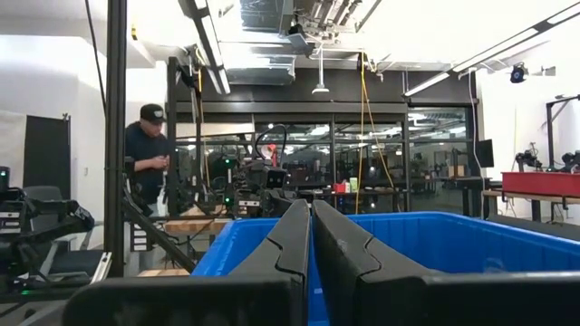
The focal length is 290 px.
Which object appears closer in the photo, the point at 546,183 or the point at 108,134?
the point at 108,134

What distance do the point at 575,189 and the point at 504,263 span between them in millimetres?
3172

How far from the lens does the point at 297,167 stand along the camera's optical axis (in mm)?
5287

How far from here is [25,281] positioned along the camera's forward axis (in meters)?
0.73

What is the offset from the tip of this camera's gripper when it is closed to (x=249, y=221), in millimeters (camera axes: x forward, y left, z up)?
(438, 82, -93)

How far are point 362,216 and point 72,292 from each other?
732 millimetres

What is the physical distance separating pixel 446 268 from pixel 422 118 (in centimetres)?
554.8

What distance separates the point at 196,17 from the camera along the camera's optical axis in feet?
7.97

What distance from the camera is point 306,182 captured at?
5.21 meters

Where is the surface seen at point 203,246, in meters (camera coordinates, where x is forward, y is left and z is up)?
(1.794, 0.517, -0.522)

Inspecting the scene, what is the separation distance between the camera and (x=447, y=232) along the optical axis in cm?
54.4

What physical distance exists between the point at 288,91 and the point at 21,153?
3.97 m

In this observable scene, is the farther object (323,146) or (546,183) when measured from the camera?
(323,146)

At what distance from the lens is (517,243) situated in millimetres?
405

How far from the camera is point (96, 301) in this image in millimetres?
34

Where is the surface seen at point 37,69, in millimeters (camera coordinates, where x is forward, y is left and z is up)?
(3524, 3023, 1106)

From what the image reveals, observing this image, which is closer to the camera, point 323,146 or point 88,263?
point 88,263

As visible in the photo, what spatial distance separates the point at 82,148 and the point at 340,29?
11.519 ft

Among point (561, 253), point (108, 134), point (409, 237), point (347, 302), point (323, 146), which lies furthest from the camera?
point (323, 146)

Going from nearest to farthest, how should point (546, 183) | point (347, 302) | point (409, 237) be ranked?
point (347, 302), point (409, 237), point (546, 183)

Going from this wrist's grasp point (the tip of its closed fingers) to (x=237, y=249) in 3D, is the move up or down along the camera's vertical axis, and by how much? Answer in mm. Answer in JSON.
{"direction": "down", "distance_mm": 137}

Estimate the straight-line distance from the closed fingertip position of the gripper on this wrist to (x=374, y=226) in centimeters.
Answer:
48.5

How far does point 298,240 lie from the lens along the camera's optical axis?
73mm

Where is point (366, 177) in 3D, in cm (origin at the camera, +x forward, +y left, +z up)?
(532.8, -140.9, -28.8)

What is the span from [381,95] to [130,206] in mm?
5431

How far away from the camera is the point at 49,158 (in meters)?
3.19

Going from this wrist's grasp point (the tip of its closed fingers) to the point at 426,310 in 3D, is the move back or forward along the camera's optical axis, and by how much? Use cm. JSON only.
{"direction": "back", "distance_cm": 7.1}
